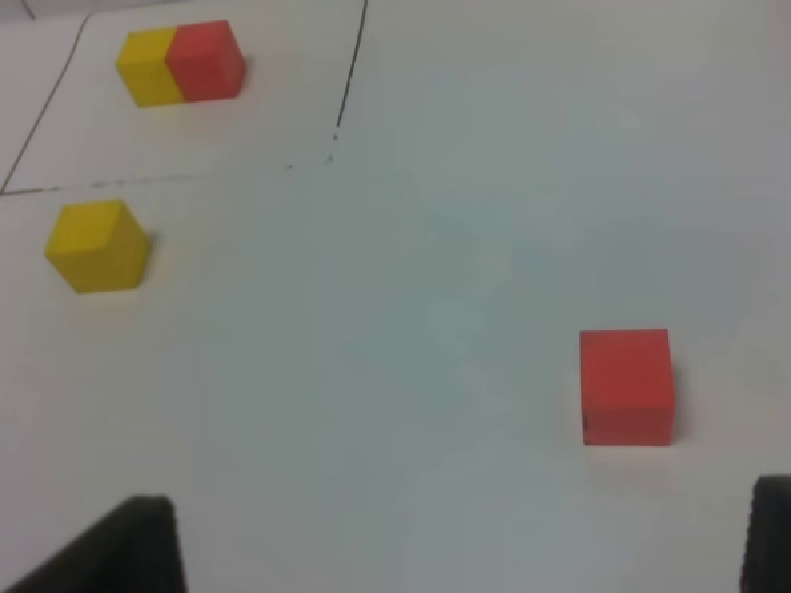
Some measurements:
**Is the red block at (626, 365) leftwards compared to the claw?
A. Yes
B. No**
B. No

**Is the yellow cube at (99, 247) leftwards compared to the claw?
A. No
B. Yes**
B. Yes

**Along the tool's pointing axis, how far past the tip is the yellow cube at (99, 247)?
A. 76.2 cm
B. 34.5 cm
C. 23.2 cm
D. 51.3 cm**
B. 34.5 cm

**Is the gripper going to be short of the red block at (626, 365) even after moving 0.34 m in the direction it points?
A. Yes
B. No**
B. No

